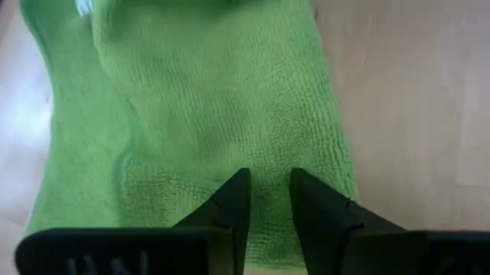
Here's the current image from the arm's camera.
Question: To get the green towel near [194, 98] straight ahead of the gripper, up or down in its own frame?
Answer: up

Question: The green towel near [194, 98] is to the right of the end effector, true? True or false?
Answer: false

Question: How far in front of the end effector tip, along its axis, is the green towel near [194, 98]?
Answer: 3.2 centimeters

